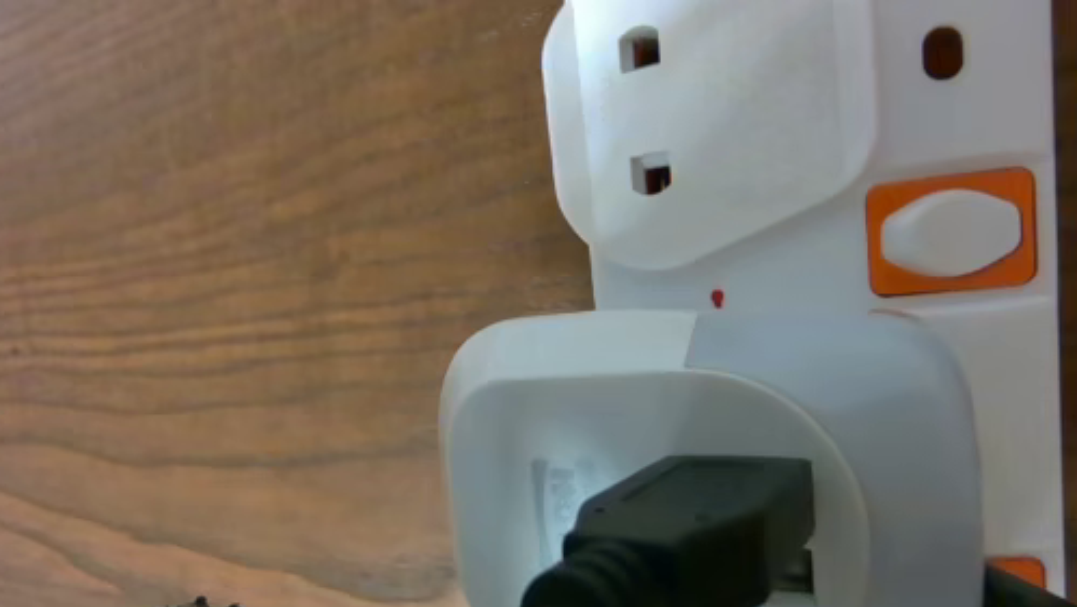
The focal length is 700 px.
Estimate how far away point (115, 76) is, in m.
0.198
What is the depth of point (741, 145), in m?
0.100
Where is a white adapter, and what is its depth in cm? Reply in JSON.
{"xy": [803, 158], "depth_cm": 9.7}
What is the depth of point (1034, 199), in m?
0.092
